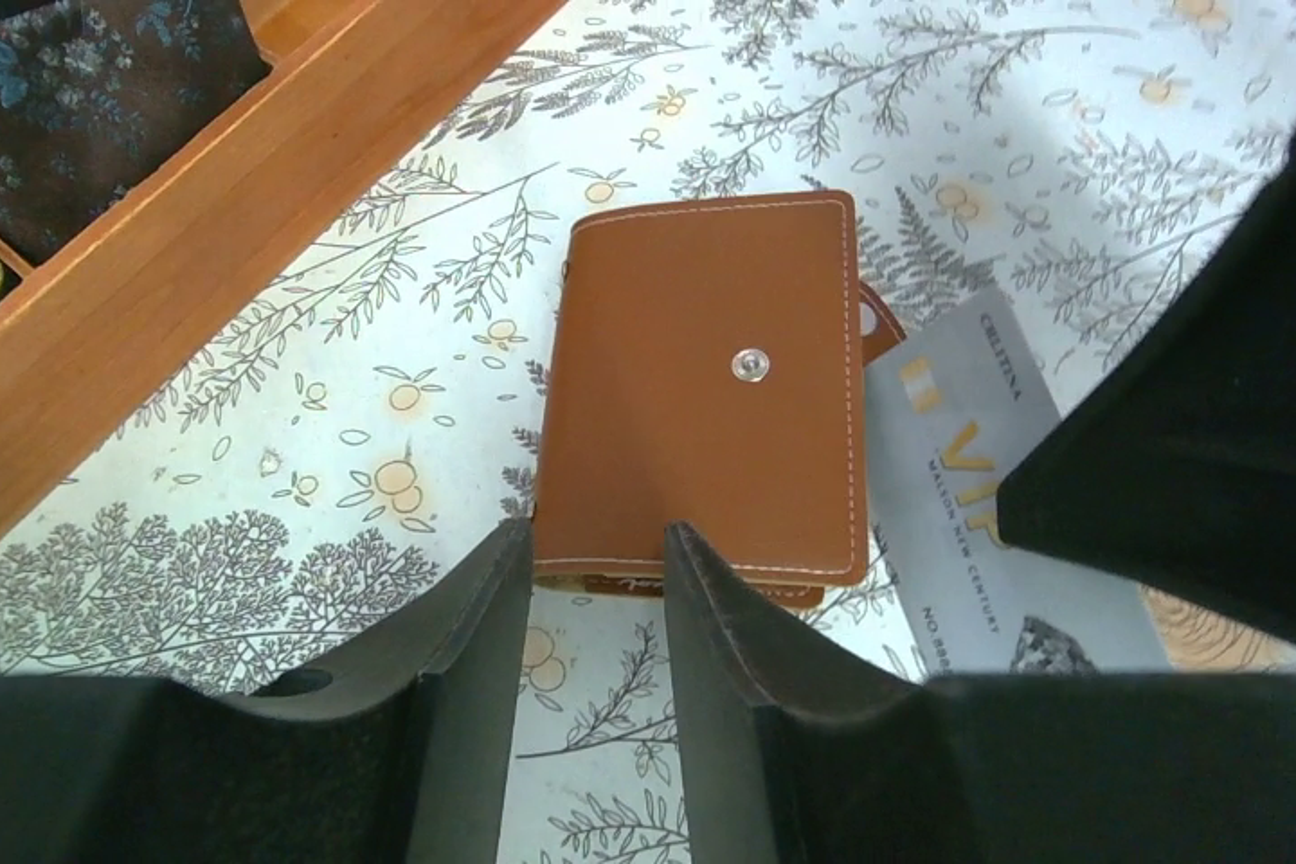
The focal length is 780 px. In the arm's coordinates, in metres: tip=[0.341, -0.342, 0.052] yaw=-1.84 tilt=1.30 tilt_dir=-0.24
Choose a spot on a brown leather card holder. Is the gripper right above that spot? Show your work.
Brown leather card holder: pixel (702, 396)
Where the gripper would land: (609, 571)
Offset right in the image ~ 0.022 m
Offset up in the image ~ 0.038 m
Image right, in the arm's axes = (cos(yaw), sin(yaw)) = (cos(-1.84), sin(-1.84)) = (-0.266, -0.964)
Image up, in the arm's axes = (-sin(yaw), cos(yaw)) = (0.964, -0.266)
Move = offset right * image right + offset up * image up = 0.022 * (-0.266, -0.964) + 0.038 * (0.964, -0.266) = (0.031, -0.031) m
Target = tip + move = (0.341, -0.342) + (0.031, -0.031) = (0.372, -0.373) m
Distance to move = sqrt(0.031**2 + (-0.031)**2) = 0.044 m
Lined up (within 0.02 m)? 0.044 >= 0.02, so no
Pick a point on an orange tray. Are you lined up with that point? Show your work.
Orange tray: pixel (204, 234)
Where the gripper would land: (609, 571)
Offset right in the image ~ -0.110 m
Offset up in the image ~ 0.092 m
Image right, in the arm's axes = (cos(yaw), sin(yaw)) = (cos(-1.84), sin(-1.84)) = (-0.266, -0.964)
Image up, in the arm's axes = (-sin(yaw), cos(yaw)) = (0.964, -0.266)
Move = offset right * image right + offset up * image up = -0.110 * (-0.266, -0.964) + 0.092 * (0.964, -0.266) = (0.118, 0.082) m
Target = tip + move = (0.341, -0.342) + (0.118, 0.082) = (0.459, -0.260) m
Distance to move = sqrt(0.118**2 + 0.082**2) = 0.144 m
Lined up (within 0.02 m)? 0.144 >= 0.02, so no
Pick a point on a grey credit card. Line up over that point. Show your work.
Grey credit card: pixel (969, 486)
Where the gripper would land: (609, 571)
Offset right in the image ~ 0.076 m
Offset up in the image ~ 0.014 m
Image right, in the arm's axes = (cos(yaw), sin(yaw)) = (cos(-1.84), sin(-1.84)) = (-0.266, -0.964)
Image up, in the arm's axes = (-sin(yaw), cos(yaw)) = (0.964, -0.266)
Move = offset right * image right + offset up * image up = 0.076 * (-0.266, -0.964) + 0.014 * (0.964, -0.266) = (-0.007, -0.077) m
Target = tip + move = (0.341, -0.342) + (-0.007, -0.077) = (0.334, -0.419) m
Distance to move = sqrt((-0.007)**2 + (-0.077)**2) = 0.077 m
Lined up already (within 0.02 m)? 0.077 >= 0.02, so no
